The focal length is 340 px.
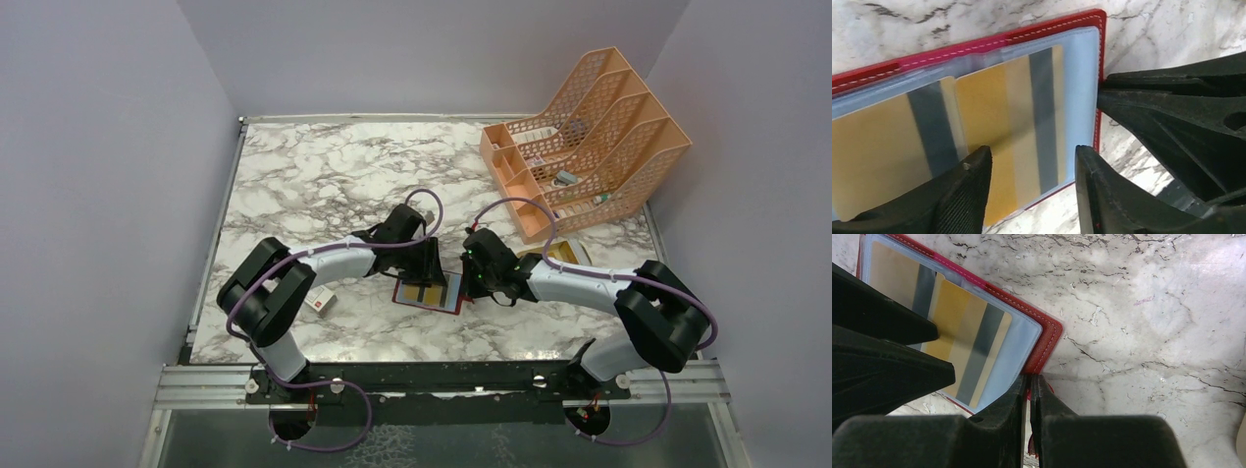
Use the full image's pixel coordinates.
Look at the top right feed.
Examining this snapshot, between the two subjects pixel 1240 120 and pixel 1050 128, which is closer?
pixel 1240 120

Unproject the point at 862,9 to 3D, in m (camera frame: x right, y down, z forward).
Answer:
(-0.057, -0.035, 0.108)

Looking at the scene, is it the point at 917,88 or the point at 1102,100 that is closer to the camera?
the point at 917,88

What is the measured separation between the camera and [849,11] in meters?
0.106

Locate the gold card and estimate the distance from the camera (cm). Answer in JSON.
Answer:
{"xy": [989, 106], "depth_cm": 14.4}

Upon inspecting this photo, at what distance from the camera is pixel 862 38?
112 millimetres

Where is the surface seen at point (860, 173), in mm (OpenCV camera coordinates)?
(-64, 20, 122)

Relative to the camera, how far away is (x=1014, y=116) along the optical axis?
155mm

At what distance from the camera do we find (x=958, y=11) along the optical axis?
0.415ft

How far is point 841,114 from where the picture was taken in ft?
0.368

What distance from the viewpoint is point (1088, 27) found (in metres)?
0.162

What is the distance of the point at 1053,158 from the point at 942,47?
0.285 ft

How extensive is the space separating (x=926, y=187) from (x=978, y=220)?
0.033 meters

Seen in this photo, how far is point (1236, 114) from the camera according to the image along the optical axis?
122mm

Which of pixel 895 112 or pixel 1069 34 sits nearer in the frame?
pixel 895 112

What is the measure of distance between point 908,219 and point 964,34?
0.270 ft

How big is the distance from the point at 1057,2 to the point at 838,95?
95 millimetres

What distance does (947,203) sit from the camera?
8.5 centimetres
